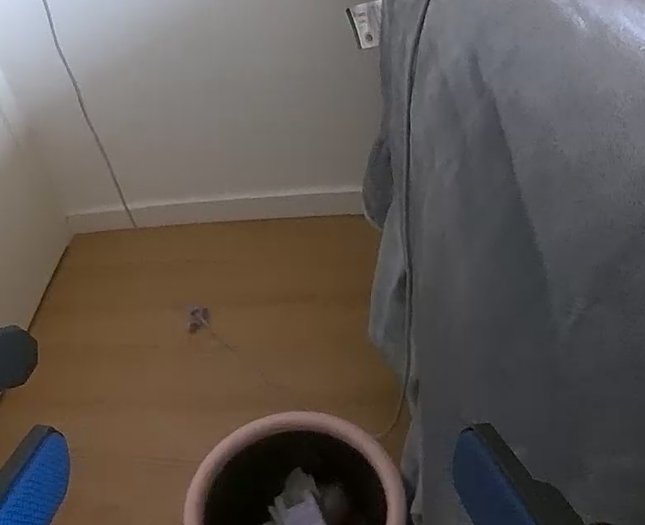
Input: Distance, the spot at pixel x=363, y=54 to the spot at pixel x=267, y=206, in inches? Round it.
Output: I get 13 inches.
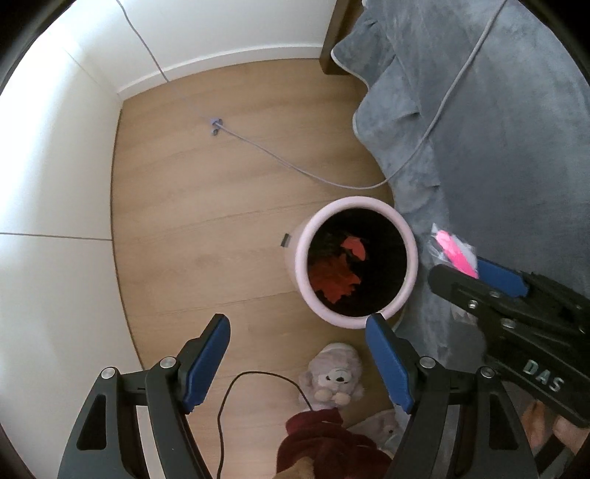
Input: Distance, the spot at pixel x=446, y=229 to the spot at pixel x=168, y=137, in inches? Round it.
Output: I get 25 inches.
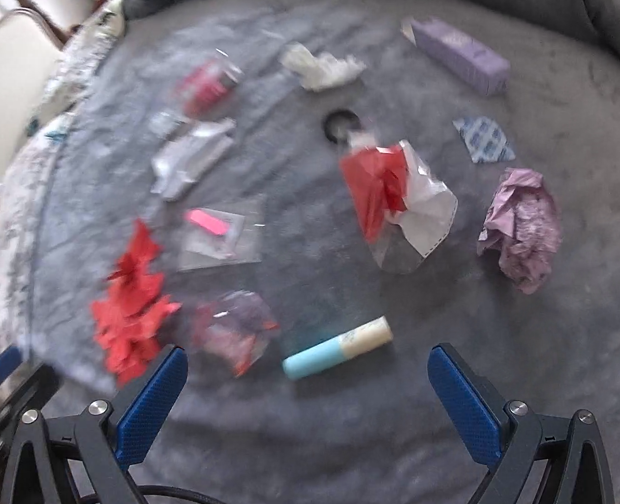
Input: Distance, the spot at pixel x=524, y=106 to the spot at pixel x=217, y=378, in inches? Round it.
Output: I get 15 inches.
